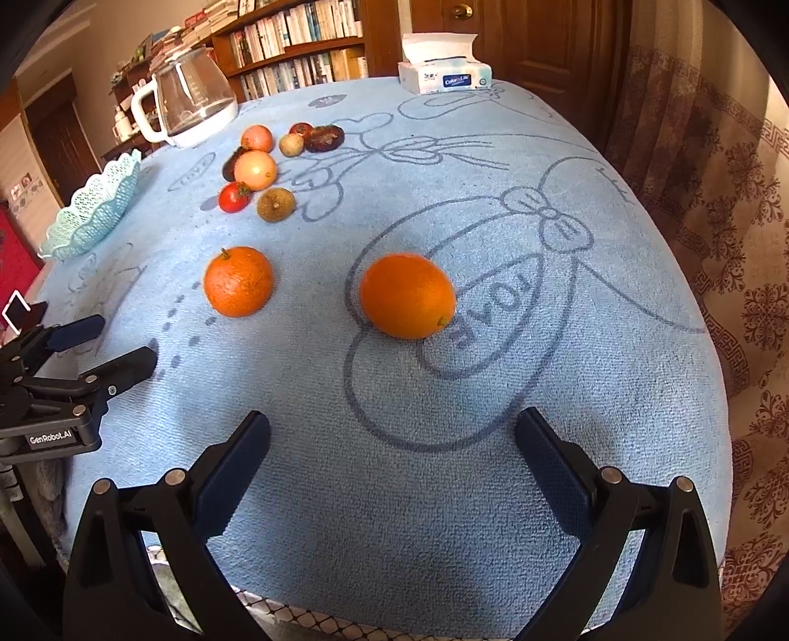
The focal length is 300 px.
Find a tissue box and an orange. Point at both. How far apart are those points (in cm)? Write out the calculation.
Tissue box: pixel (428, 70), depth ≈ 32.4 cm
Orange: pixel (407, 297), depth ≈ 11.7 cm
Gap across the image ≈ 36.2 cm
Depth gap = 32.4 − 11.7 = 20.7 cm
Straight-line distance = √(gap across the image² + depth gap²) = √(36.2² + 20.7²) = 41.7 cm
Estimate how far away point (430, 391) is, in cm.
12.1
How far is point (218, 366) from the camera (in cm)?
13.4
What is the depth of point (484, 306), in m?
0.143
